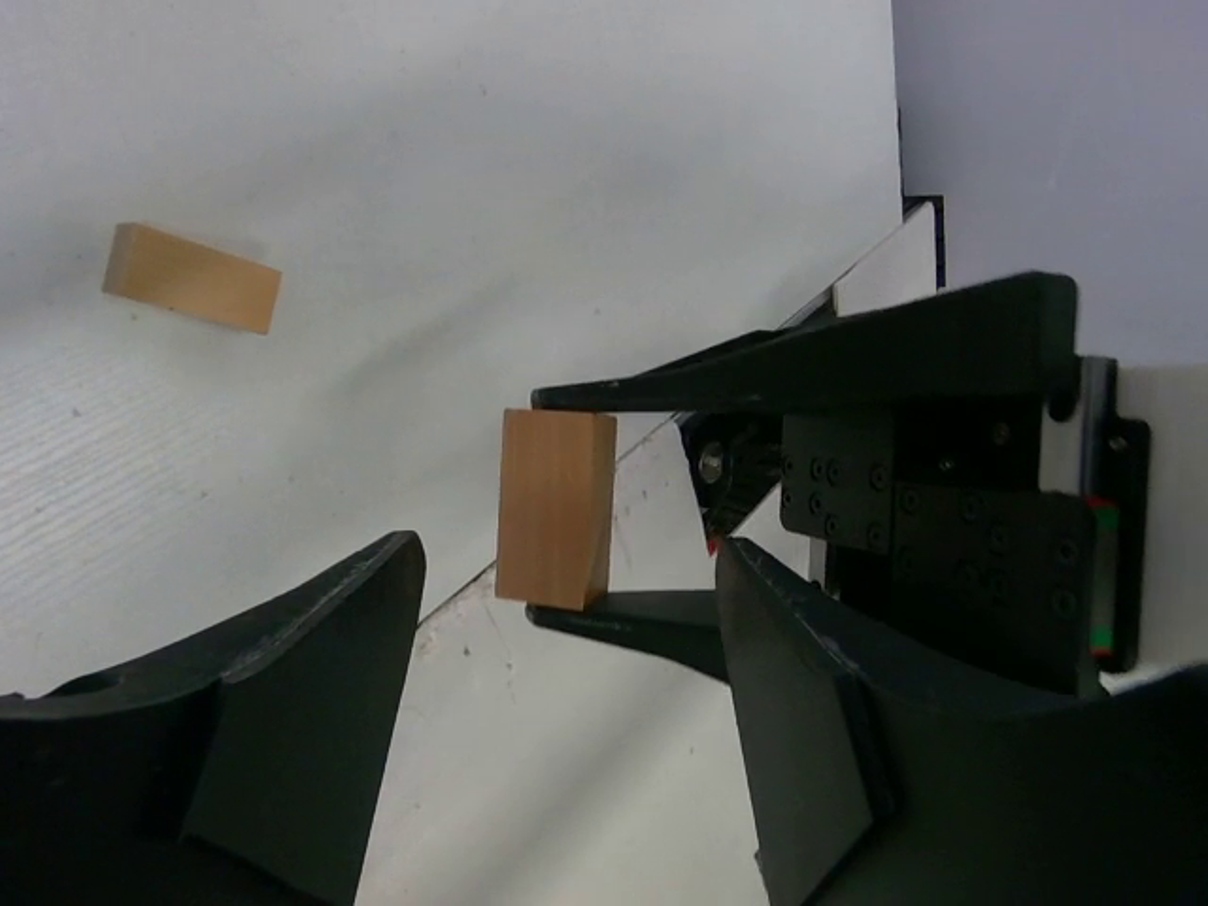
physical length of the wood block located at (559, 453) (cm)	4.9
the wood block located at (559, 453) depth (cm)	18.4
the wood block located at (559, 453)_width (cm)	2.8
